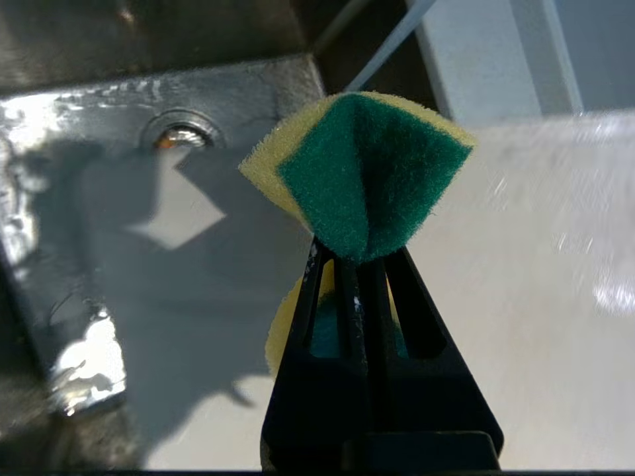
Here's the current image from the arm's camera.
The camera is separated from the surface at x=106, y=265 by 52 cm.
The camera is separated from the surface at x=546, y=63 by 58 cm.
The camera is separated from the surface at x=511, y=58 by 56 cm.
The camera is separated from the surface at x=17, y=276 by 48 cm.
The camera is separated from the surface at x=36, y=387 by 46 cm.
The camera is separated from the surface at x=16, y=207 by 49 cm.
